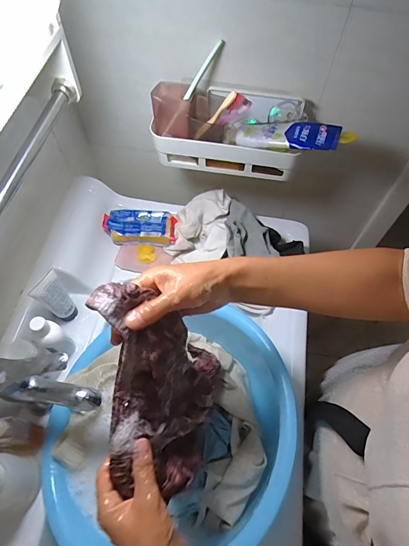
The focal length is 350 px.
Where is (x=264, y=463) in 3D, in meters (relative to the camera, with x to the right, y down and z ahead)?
(0.087, 0.273, 0.503)

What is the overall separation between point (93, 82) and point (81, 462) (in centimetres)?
62.0

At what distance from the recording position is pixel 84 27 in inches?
21.59

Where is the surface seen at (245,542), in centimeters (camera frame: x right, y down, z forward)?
(4.7, 31.0, 40.7)

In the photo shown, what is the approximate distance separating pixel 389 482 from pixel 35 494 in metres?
0.505

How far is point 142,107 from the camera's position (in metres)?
0.657

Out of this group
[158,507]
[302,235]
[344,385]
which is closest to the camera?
[158,507]

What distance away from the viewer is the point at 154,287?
38.2cm

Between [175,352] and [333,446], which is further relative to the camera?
[333,446]

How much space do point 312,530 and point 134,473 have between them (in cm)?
35.7

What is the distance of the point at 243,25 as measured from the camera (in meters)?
0.518

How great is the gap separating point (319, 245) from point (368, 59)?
44.4cm

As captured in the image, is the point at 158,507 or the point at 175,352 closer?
the point at 158,507

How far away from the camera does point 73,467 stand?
20.58 inches

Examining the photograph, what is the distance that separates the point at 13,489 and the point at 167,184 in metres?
0.620

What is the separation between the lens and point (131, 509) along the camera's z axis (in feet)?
1.093

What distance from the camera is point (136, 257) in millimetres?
712

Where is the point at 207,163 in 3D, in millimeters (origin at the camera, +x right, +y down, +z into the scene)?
(6, -190, 613)

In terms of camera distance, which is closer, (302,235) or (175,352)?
(175,352)

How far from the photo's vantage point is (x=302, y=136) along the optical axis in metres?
0.540

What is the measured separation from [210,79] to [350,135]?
9.97 inches

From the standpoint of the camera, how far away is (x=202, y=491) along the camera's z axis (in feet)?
1.634

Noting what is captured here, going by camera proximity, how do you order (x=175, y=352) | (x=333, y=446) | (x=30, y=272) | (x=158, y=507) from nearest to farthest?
1. (x=158, y=507)
2. (x=175, y=352)
3. (x=333, y=446)
4. (x=30, y=272)
